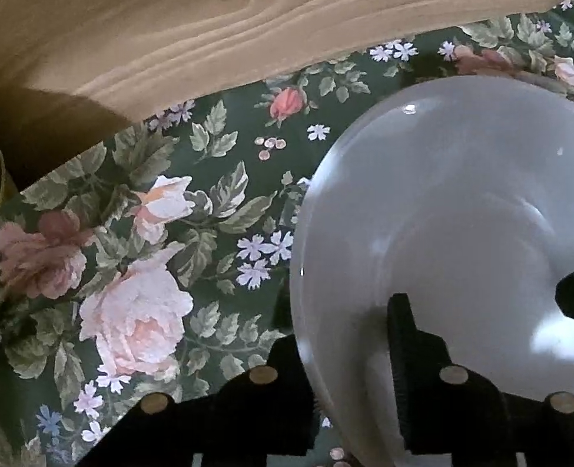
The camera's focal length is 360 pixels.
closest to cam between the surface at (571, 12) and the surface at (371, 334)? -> the surface at (371, 334)
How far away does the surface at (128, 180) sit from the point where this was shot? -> 16.3 centimetres
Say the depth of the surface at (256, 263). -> 14.4 centimetres
